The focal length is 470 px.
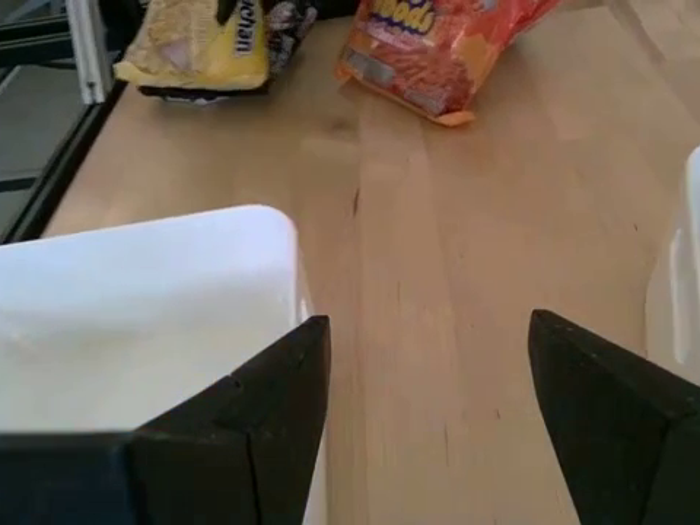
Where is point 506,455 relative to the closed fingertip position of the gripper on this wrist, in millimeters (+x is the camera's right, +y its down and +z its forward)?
(49, 64, 89)

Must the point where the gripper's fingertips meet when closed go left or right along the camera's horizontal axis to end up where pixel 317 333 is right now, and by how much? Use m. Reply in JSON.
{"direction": "left", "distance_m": 0.024}

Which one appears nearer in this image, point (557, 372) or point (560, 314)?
point (557, 372)

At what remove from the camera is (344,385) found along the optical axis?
232 mm

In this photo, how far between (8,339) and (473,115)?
317 millimetres

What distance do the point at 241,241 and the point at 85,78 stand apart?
34.7 cm

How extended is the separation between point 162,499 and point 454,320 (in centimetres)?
21.5

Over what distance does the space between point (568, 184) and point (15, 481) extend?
31.0 centimetres

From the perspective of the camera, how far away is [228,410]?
0.213 ft

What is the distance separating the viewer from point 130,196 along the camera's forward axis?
359mm

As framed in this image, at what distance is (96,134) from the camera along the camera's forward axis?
0.436 metres

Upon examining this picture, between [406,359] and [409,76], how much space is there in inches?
8.65

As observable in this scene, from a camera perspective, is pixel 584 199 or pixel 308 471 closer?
pixel 308 471

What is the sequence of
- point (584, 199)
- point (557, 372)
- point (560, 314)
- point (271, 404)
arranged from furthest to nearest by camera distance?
point (584, 199), point (560, 314), point (557, 372), point (271, 404)

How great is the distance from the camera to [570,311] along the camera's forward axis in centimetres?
23.5

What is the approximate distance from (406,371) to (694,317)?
12.4cm

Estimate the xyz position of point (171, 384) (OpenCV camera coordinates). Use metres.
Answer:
(-0.091, 0.063, 0.249)

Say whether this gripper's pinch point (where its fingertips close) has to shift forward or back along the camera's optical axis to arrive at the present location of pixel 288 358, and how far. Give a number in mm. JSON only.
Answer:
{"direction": "back", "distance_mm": 26}

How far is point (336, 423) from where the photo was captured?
22.0cm

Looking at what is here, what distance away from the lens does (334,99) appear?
399mm

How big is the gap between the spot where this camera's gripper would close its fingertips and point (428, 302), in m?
0.148

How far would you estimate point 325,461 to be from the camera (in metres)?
0.210

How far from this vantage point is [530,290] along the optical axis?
24.8cm

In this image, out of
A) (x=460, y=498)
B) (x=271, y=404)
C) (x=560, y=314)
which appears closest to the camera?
(x=271, y=404)

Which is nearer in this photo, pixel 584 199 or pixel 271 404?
pixel 271 404

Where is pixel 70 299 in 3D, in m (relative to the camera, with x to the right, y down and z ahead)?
(-0.138, 0.018, 0.243)

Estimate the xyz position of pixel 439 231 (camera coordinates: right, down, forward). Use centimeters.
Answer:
(5.5, -1.9, 28.5)
